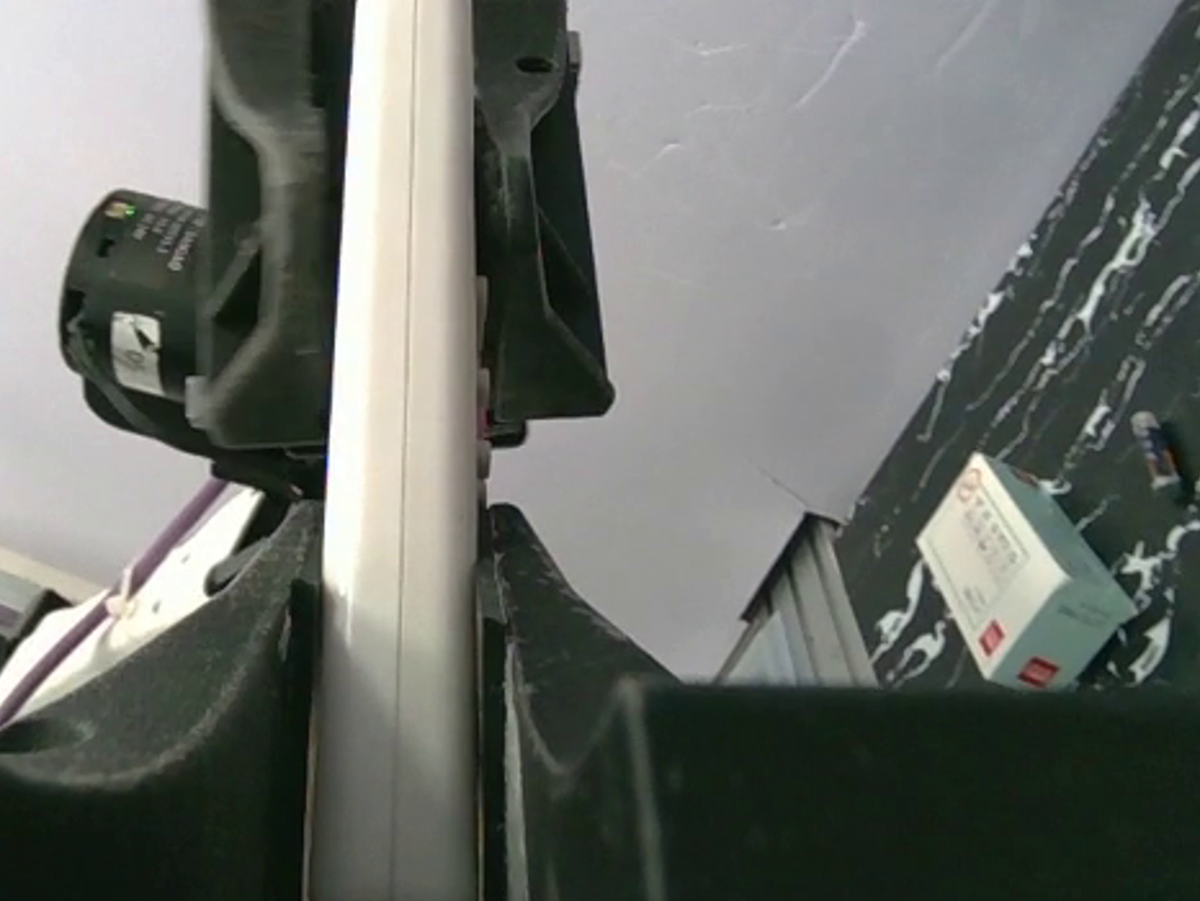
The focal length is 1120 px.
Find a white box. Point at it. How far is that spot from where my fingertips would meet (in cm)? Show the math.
Where the fingertips would meet: at (406, 527), depth ≈ 14.9 cm
White box: at (1028, 588), depth ≈ 45.1 cm
Forward = object depth − fingertip depth = 45.1 − 14.9 = 30.2 cm
Right of the fingertips ≈ 23.7 cm
Down from the fingertips ≈ 6.1 cm
Total distance = √(forward² + right² + down²) = √(30.2² + 23.7² + 6.1²) = 38.9 cm
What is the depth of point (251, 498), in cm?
37.7
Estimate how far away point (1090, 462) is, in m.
0.500
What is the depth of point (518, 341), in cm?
17.6
